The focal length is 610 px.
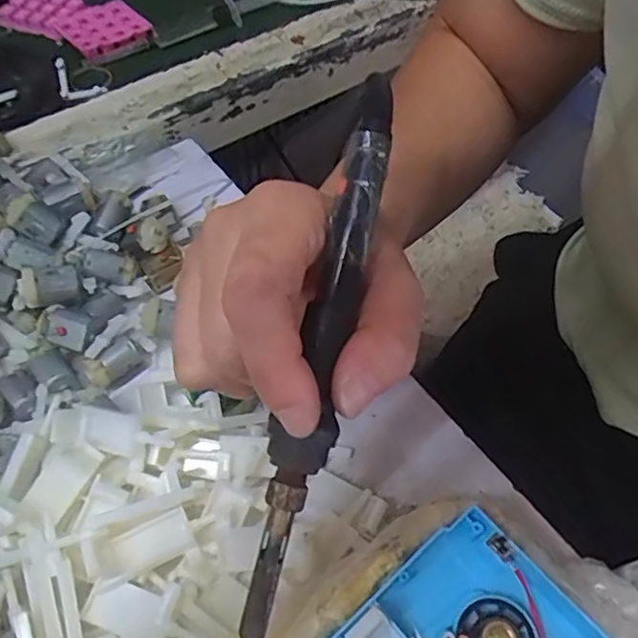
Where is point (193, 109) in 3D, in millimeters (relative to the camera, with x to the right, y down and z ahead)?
(-87, -145, 421)

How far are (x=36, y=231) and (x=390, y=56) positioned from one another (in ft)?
1.07

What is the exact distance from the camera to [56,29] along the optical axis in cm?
47.3

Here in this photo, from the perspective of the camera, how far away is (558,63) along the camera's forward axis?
1.148 feet

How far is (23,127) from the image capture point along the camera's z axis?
39.4 cm

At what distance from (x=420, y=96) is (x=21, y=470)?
11.16 inches

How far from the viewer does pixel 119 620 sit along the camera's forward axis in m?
0.24

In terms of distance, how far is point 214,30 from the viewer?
19.01 inches

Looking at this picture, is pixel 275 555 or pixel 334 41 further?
pixel 334 41

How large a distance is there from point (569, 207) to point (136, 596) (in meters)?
1.06

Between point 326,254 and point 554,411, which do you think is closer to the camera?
point 326,254

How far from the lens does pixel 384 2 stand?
0.49 metres

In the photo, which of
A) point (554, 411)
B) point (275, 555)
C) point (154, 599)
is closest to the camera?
point (275, 555)

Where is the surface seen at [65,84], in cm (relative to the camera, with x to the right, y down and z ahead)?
(-17.7, -16.4, 42.8)

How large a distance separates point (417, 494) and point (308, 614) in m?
0.09

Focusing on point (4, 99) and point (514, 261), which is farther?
point (514, 261)

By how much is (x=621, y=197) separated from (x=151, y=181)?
0.897ft

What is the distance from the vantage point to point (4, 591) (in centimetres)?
24.1

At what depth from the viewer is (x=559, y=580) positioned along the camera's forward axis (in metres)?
0.23

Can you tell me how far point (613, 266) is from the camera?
0.978ft

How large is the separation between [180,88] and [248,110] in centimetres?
5.1

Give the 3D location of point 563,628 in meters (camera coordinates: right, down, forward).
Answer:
(0.091, 0.114, 0.222)

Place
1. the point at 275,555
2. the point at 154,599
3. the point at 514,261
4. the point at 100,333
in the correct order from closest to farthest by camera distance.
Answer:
the point at 275,555, the point at 154,599, the point at 100,333, the point at 514,261
